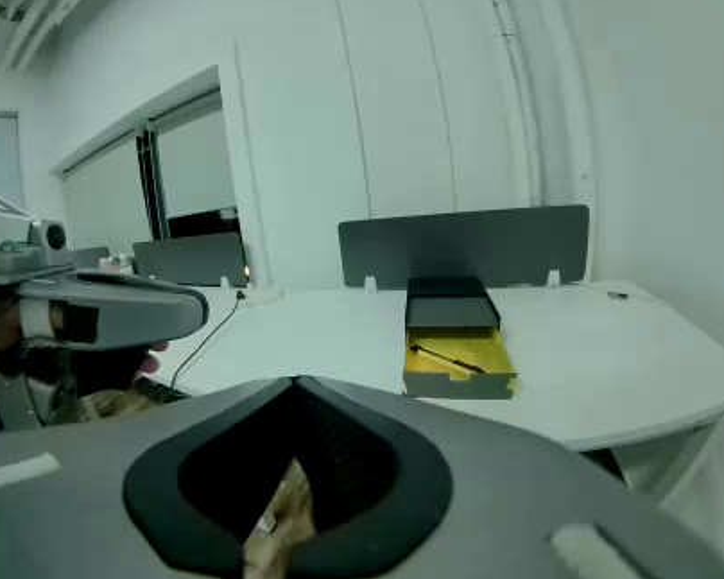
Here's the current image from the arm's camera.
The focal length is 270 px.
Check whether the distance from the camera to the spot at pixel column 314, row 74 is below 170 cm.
Yes
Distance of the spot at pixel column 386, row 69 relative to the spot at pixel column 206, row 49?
85.1 cm
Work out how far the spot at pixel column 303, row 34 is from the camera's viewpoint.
75.7 cm
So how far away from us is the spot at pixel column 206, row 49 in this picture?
80.4 cm
